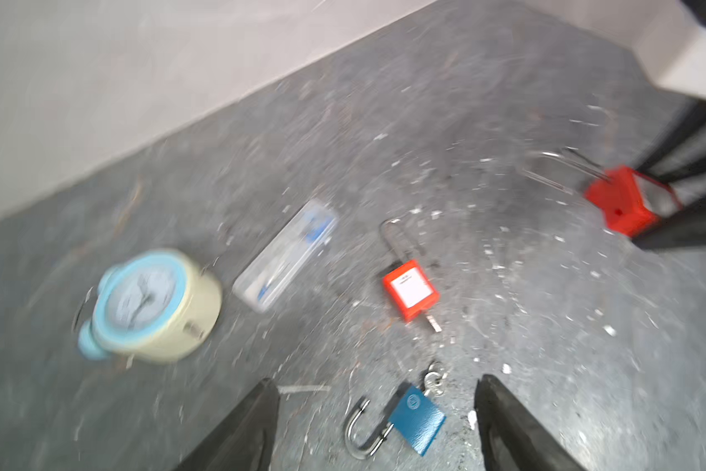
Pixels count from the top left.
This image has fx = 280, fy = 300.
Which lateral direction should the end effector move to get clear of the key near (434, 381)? Left.
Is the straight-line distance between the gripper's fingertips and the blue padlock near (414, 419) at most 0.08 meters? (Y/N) N.
